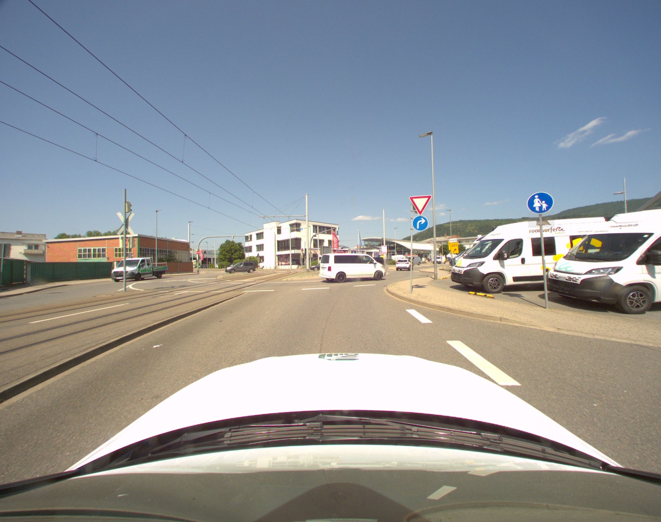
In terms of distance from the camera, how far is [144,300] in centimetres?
994

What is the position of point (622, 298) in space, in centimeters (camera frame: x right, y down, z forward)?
(720, 96, 620)

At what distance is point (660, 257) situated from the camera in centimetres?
590

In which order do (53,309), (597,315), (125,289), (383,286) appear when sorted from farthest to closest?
(125,289)
(383,286)
(53,309)
(597,315)

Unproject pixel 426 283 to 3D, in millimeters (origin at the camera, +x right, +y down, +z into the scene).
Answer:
(4837, 1266, 13125)

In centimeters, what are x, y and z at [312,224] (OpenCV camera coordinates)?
(-563, -862, 6117)

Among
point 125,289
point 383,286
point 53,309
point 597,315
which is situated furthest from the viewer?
point 125,289

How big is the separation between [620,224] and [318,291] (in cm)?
1075

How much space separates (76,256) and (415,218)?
46.8 metres

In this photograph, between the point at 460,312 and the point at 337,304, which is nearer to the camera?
the point at 460,312

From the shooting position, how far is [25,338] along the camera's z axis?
15.9ft

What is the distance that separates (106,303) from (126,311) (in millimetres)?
2802

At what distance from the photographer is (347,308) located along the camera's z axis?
307 inches

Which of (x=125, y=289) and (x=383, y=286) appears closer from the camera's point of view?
(x=383, y=286)

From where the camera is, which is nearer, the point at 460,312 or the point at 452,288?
the point at 460,312

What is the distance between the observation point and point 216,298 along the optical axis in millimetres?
10202

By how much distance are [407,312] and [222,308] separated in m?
6.03

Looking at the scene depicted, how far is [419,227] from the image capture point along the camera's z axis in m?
9.67

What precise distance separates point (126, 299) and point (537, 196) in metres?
15.5

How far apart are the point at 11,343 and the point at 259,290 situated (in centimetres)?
863

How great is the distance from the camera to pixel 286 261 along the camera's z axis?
2404 inches

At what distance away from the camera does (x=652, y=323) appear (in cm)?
540

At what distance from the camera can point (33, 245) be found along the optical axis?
5944 centimetres
